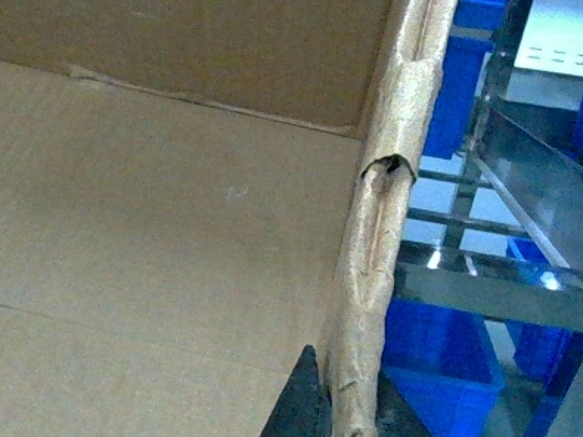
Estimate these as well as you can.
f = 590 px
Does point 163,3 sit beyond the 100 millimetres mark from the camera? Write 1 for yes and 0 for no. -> 1
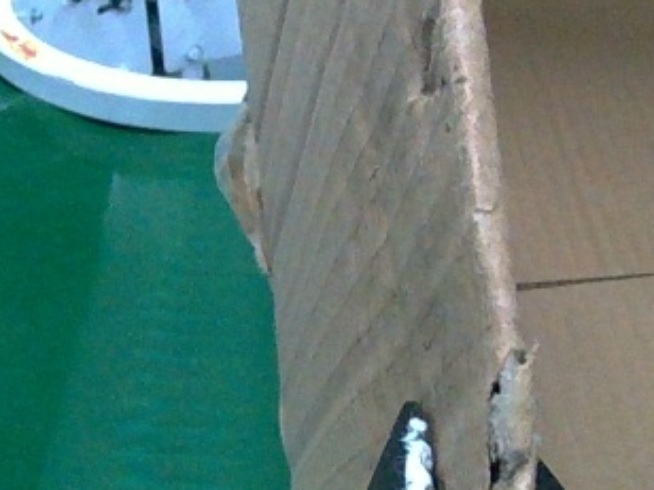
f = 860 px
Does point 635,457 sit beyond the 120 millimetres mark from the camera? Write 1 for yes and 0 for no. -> 1
